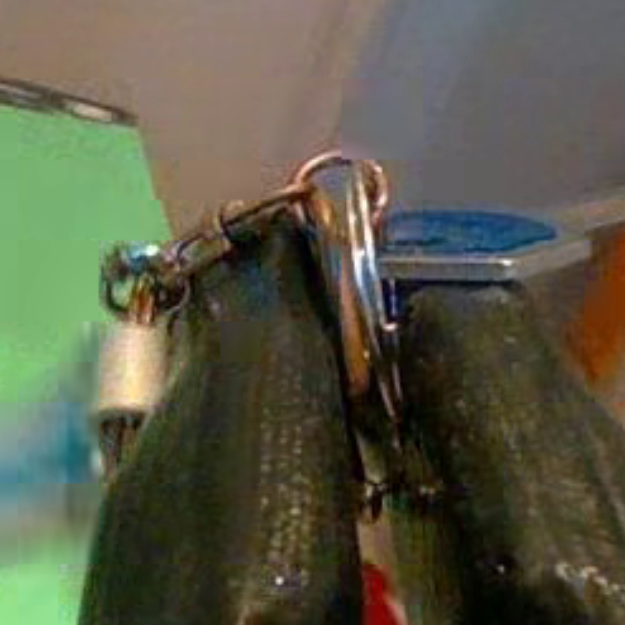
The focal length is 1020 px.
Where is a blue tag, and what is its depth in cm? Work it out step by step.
Location: (444, 231)
Edges: (385, 234), (557, 234)
Size in the image = 557 − 385 = 172 px
Real size ≈ 1.4 cm
Depth = focal length × real size ÷ size in the image = 1020 × 1.4 ÷ 172 = 8.3 cm
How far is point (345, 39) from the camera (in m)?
1.020
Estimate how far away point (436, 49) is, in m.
1.035
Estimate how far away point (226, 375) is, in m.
0.072
